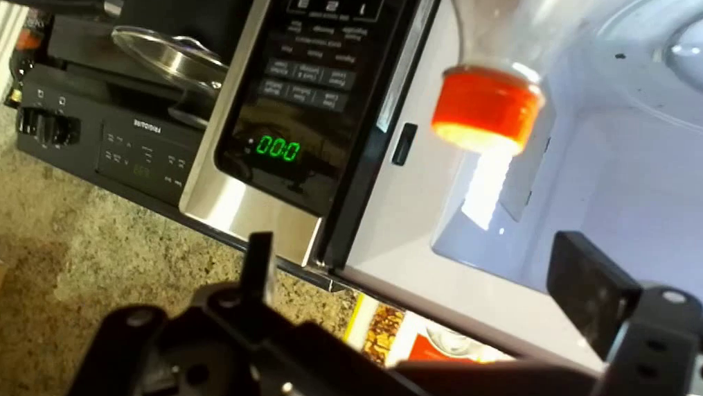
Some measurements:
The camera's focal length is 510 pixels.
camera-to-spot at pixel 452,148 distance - 265 mm
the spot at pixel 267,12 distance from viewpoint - 295 mm
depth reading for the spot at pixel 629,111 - 482 mm
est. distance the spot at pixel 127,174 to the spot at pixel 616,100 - 694 mm
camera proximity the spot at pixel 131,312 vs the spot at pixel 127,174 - the spot at pixel 131,312
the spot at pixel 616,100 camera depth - 470 mm
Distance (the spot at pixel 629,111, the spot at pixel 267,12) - 357 mm
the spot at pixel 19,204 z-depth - 1089 mm
